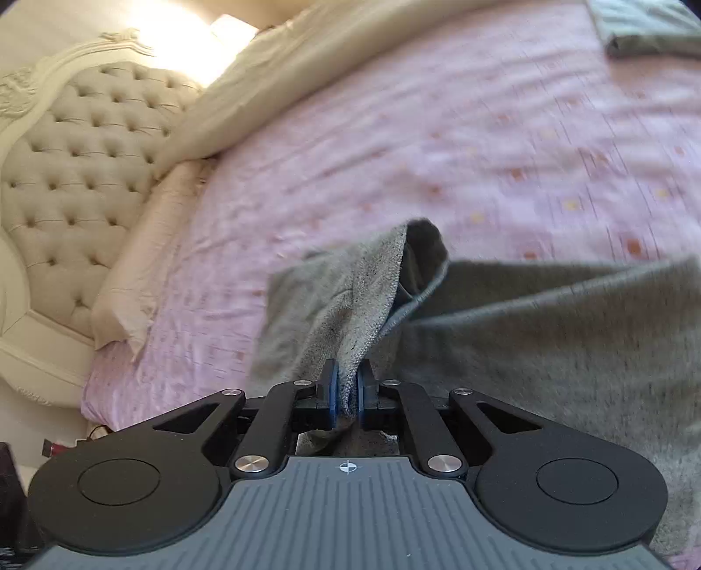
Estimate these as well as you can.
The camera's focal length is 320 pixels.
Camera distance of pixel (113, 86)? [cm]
~94.2 centimeters
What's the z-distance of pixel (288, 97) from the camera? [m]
~0.711 meters
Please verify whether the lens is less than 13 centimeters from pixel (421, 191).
no
